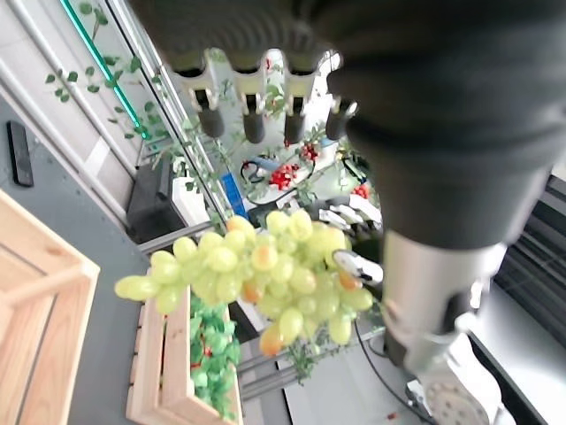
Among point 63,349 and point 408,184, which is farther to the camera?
point 63,349

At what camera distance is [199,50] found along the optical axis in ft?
0.267

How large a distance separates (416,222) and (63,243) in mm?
477

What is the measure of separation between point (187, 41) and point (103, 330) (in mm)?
649

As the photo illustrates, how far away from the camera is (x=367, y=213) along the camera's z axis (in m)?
0.311

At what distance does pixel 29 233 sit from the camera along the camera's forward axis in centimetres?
36.7

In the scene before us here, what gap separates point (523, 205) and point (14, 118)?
89.7cm

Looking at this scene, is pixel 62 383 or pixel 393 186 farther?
pixel 62 383

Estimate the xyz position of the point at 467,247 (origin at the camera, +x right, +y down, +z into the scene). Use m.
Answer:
(0.047, 0.005, 0.074)

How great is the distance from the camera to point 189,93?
0.127 m

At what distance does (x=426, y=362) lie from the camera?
12.9 centimetres

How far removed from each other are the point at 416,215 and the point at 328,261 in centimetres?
17.1

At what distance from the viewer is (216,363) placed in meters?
0.668

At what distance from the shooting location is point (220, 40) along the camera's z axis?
0.249ft

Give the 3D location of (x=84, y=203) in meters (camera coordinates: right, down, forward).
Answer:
(-0.528, -0.065, 0.717)

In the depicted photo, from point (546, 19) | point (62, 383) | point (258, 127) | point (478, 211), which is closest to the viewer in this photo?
point (546, 19)

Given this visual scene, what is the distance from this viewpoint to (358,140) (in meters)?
0.073

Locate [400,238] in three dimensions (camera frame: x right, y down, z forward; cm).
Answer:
(3.4, 0.3, 8.6)

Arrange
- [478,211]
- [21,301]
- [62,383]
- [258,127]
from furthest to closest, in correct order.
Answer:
1. [21,301]
2. [62,383]
3. [258,127]
4. [478,211]

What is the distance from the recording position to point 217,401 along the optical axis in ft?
2.105

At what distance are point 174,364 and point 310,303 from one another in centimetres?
47.0

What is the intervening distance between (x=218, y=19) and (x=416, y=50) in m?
0.048

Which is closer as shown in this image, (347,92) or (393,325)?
(347,92)
